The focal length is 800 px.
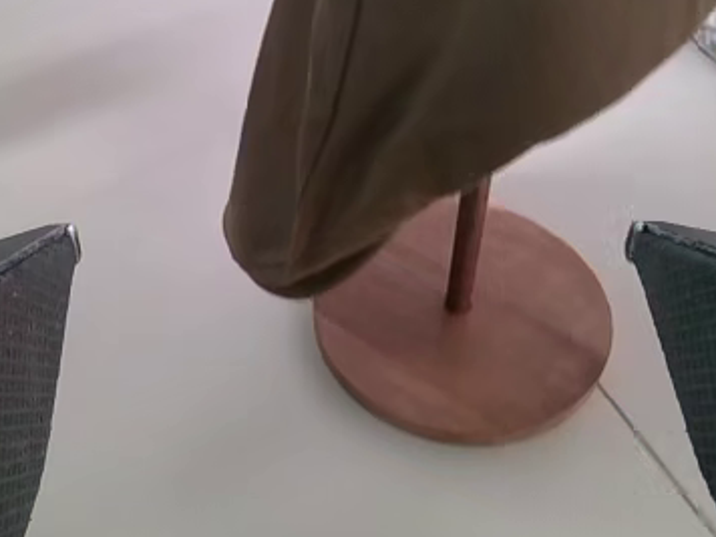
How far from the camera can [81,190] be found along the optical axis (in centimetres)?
45.5

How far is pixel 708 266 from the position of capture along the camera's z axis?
3.71 inches

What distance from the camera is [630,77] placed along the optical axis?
0.21 meters

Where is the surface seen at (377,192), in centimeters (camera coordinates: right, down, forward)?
(0.5, -2.1, 21.8)

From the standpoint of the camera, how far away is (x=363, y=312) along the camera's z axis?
15.47 inches

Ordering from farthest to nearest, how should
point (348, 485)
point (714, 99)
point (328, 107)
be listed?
point (714, 99)
point (348, 485)
point (328, 107)

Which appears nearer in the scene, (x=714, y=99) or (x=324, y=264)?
(x=324, y=264)

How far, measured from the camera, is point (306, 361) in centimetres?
38.4

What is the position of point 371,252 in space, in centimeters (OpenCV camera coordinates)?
(0.3, -0.5, 25.1)

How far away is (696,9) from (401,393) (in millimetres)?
205

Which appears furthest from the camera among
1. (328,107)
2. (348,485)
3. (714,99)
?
(714,99)

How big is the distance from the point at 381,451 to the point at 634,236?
25.9cm

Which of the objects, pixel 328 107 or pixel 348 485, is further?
pixel 348 485

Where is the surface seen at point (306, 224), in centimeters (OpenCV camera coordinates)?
(-1.5, -1.3, 22.9)

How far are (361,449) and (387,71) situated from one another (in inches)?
7.93

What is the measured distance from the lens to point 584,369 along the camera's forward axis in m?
0.38

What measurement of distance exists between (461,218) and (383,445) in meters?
0.10

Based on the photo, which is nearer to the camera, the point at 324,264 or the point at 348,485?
the point at 324,264

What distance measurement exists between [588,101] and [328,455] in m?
0.20

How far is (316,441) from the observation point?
35.7 centimetres

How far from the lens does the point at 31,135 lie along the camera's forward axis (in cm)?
48.8

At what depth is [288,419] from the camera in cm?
36.3

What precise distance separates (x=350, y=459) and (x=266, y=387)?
0.05m
